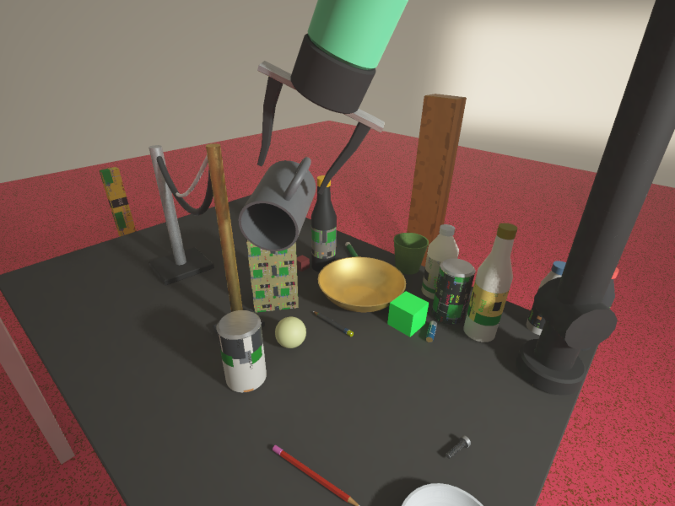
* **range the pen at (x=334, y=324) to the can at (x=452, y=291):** 0.237 m
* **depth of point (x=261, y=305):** 0.771 m
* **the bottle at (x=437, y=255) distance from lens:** 0.778 m
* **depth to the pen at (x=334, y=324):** 0.738 m
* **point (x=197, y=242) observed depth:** 1.034 m
